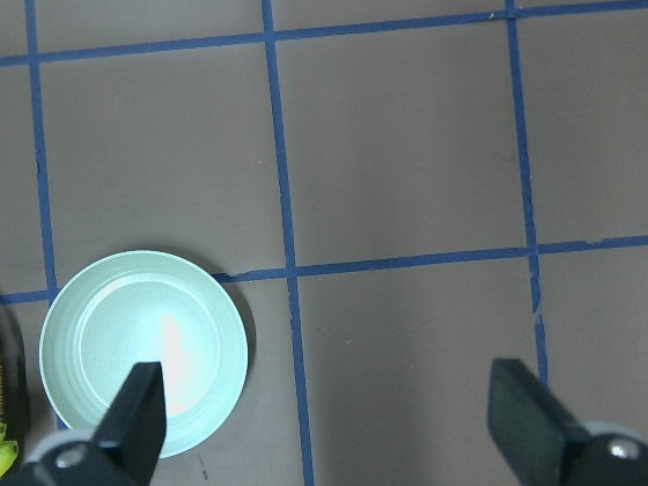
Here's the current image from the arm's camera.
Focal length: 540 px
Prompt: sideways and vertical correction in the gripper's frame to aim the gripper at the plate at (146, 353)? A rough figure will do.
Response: Move the gripper 16 centimeters left and 15 centimeters down.

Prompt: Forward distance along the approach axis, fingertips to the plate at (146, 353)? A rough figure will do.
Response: Something like 34 centimeters.

